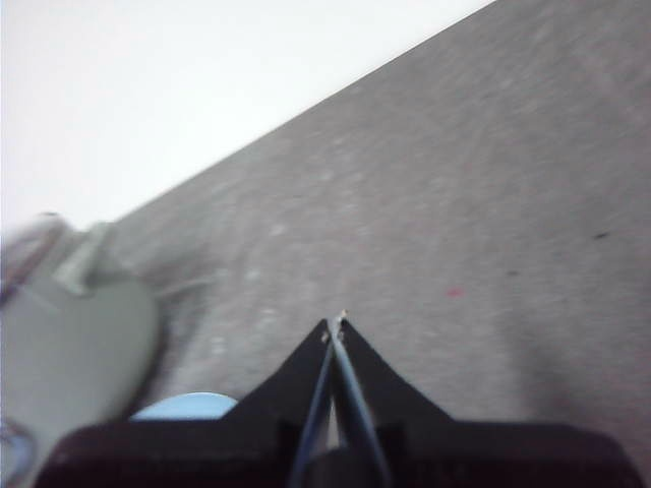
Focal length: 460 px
Estimate the sideways and vertical offset of the plate at x=183, y=406 from the gripper's line of sight. No need to be exact.
Left: 103 millimeters, down: 148 millimeters

do i go right to grab the steamer at x=72, y=326?
No

Would a 90 millimeters advance of the TCP along its approach vector fall short of the steamer at x=72, y=326?
Yes

Still short of the plate at x=183, y=406 after the jaws advance 300 millimeters straight ahead?
No

